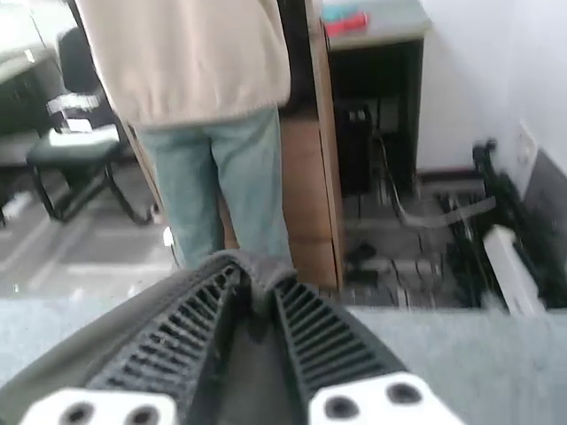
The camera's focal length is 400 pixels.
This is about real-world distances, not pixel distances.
distance the spot at (x=406, y=354) to the spot at (x=277, y=87) = 0.60 metres
which nearer the spot at (x=277, y=87) or the spot at (x=406, y=354) = The spot at (x=406, y=354)
sensor-to-spot at (x=35, y=46) distance = 1.87 metres
the spot at (x=19, y=218) depth value = 2.00 metres
the spot at (x=260, y=51) camera depth = 0.75 metres
direct distance the spot at (x=451, y=62)–the spot at (x=35, y=46) = 1.81 metres
the spot at (x=451, y=62) camera depth = 1.41 metres
the spot at (x=510, y=142) distance to camera = 1.34 metres
